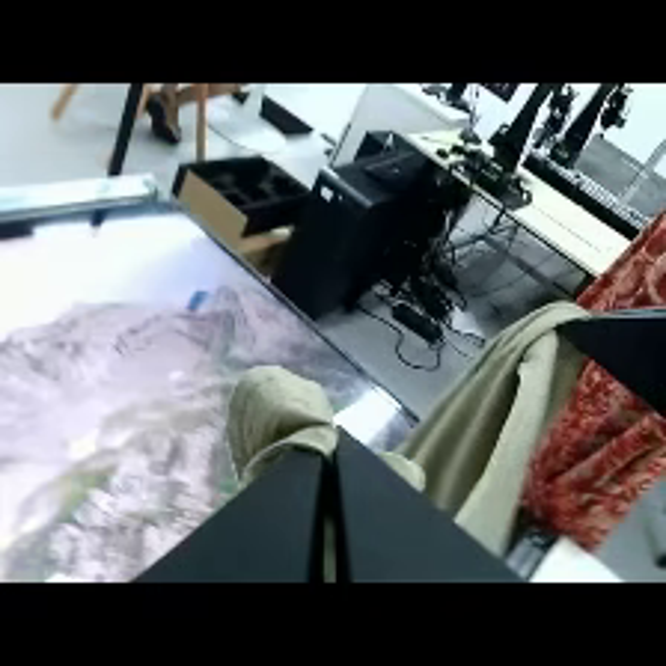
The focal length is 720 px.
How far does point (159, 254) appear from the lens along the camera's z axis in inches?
48.38

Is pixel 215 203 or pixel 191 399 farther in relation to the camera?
pixel 215 203

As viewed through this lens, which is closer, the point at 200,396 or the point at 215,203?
the point at 200,396

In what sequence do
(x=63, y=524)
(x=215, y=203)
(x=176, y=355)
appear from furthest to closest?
(x=215, y=203), (x=176, y=355), (x=63, y=524)

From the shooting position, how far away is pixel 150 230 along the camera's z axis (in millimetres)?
1272

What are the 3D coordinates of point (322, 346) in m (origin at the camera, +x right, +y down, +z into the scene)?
(0.022, 0.005, 1.224)

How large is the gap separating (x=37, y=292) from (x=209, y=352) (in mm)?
263

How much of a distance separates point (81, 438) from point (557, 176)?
2536mm

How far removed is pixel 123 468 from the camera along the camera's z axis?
86.1cm

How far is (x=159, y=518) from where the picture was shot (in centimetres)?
82.3

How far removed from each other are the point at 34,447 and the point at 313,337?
53.9 centimetres

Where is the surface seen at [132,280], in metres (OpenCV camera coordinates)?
(-0.284, -0.100, 1.144)

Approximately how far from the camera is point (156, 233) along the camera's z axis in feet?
4.17

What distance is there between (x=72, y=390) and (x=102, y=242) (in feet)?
1.16

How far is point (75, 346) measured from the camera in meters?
0.98

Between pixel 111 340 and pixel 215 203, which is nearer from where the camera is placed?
pixel 111 340

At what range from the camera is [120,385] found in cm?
96.4

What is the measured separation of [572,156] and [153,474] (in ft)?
8.50

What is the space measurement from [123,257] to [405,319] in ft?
6.54

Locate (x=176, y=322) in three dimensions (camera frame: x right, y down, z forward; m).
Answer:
(-0.207, -0.032, 1.115)

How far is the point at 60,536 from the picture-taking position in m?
0.76

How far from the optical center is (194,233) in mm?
1324

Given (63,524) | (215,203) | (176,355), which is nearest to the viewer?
(63,524)
